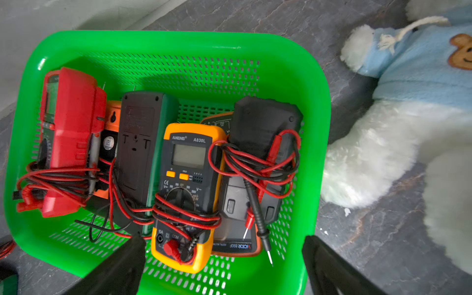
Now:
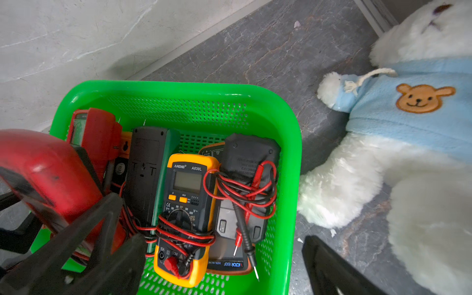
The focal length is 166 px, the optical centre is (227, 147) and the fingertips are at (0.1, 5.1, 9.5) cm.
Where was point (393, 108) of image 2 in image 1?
[444, 65]
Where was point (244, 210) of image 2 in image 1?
[257, 188]
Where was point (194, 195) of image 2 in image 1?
[197, 171]
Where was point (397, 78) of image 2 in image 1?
[452, 27]
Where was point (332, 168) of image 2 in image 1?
[359, 140]
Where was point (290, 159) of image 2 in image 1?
[314, 128]
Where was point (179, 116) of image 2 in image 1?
[176, 81]
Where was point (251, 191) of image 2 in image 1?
[267, 166]
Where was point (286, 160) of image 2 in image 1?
[309, 129]
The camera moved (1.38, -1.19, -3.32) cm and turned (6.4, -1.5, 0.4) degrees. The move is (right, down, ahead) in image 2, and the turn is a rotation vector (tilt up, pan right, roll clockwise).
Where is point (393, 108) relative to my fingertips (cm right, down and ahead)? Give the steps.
Match in image 1: (444, 65)
Lens distortion: small
With the camera's turn undone = (444, 65) rotated by (-6.4, 1.5, -0.4) degrees = (445, 83)
Shift in x = 445 − 393 = 52 px
Pixels from centre = 445 − 227 = 218 px
Depth = (focal length × move right − pixels from centre × move ahead) / shift = (166 × 1.38 − 218 × (-3.32)) / 52 = (229.08 − (-723.76)) / 52 = 952.84 / 52 = 18.3 cm
Right of the camera ≈ 18.4 cm
Down from the camera ≈ -4.1 cm
Offset = (right, down, depth) − fingertips = (18.4, -4.1, 18.3) − (0.1, 5.1, 9.5) = (18.3, -9.2, 8.8) cm
Between the fingers? no
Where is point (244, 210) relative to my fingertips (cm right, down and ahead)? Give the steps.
Match in image 1: (257, 188)
Lens distortion: small
With the camera's turn undone = (257, 188) rotated by (-6.4, 1.5, -0.4) degrees = (263, 208)
Shift in x = 263 − 244 = 19 px
Pixels from centre = 263 − 227 = 36 px
Depth = (focal length × move right − pixels from centre × move ahead) / shift = (166 × 1.38 − 36 × (-3.32)) / 19 = (229.08 − (-119.52)) / 19 = 348.6 / 19 = 18.3 cm
Right of the camera ≈ 1.8 cm
Down from the camera ≈ 6.5 cm
Offset = (right, down, depth) − fingertips = (1.8, 6.5, 18.3) − (0.1, 5.1, 9.5) = (1.7, 1.4, 8.8) cm
Between the fingers? no
